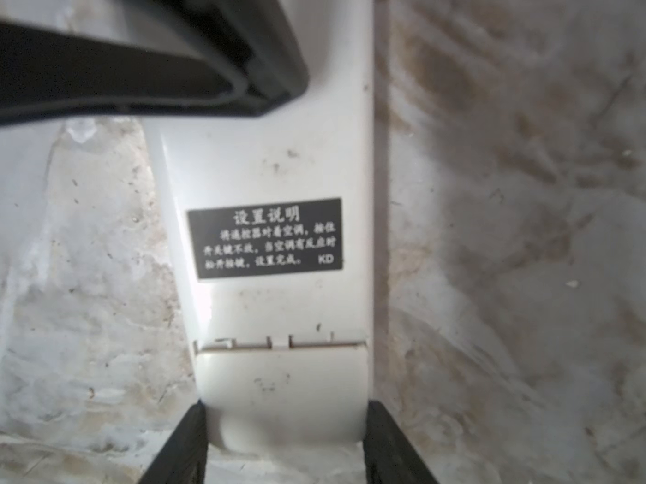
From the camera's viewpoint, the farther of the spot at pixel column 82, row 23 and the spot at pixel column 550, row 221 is the spot at pixel column 550, row 221.
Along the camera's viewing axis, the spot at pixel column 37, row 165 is 8 centimetres out.
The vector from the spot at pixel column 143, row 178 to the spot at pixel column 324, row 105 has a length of 6 centimetres.
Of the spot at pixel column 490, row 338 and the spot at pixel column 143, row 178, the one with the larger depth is the spot at pixel column 490, row 338.
